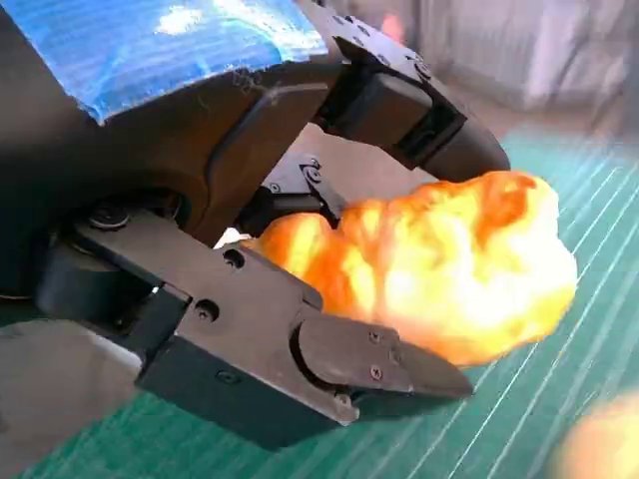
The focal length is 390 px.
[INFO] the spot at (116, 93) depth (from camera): 52 millimetres
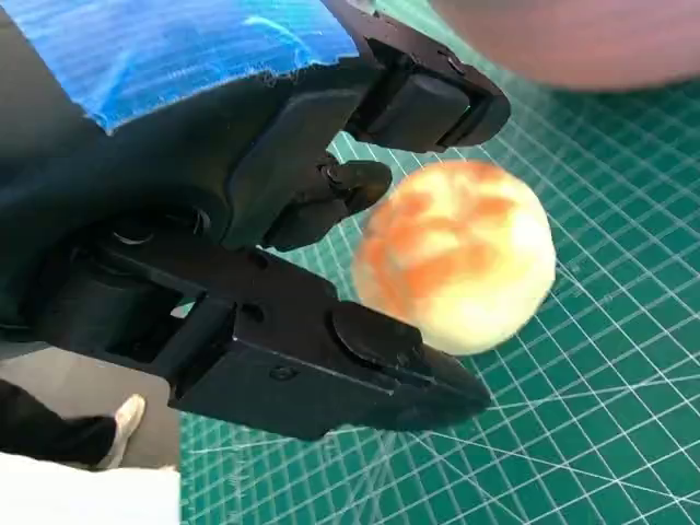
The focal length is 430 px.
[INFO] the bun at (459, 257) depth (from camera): 143 millimetres
